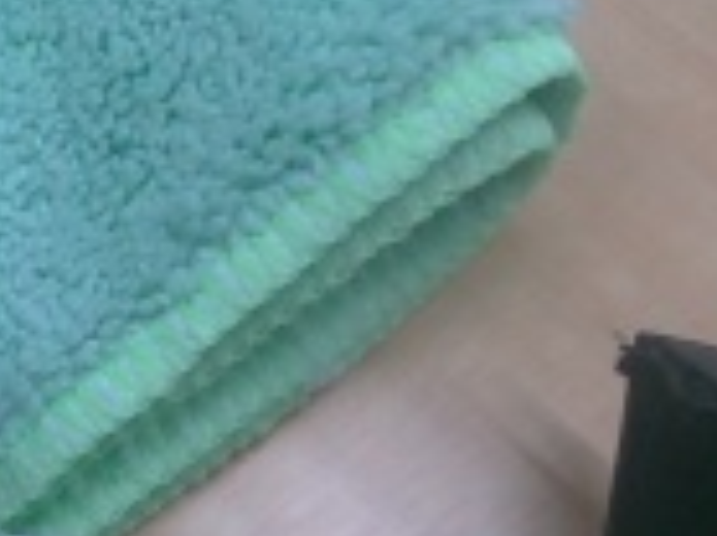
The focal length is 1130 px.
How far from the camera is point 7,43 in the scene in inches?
3.77

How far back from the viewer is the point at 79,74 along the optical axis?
9.4cm

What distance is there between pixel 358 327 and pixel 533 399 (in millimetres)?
20

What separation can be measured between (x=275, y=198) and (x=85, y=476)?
28 millimetres

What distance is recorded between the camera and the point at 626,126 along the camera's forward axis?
134mm

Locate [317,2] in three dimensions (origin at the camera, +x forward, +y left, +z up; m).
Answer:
(0.102, 0.004, 0.024)

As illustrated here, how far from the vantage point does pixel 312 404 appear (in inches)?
4.46

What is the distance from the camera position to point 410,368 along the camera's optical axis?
116mm

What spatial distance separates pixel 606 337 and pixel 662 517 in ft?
0.117

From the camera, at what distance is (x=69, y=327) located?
0.290 feet

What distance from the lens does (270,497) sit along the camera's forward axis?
0.108 m

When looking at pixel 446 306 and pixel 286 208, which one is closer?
pixel 286 208

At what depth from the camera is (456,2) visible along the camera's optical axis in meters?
0.094

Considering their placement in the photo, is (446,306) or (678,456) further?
(446,306)

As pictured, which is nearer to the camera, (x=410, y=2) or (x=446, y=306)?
(x=410, y=2)

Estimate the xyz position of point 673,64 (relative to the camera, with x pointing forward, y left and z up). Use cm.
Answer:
(13.9, -3.5, 2.3)

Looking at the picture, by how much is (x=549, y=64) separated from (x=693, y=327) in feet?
0.141

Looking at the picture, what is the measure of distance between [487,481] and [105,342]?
0.043 meters

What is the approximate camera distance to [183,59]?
0.106 meters

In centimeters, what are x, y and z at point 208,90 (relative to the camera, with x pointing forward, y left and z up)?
(10.5, 1.4, 1.6)
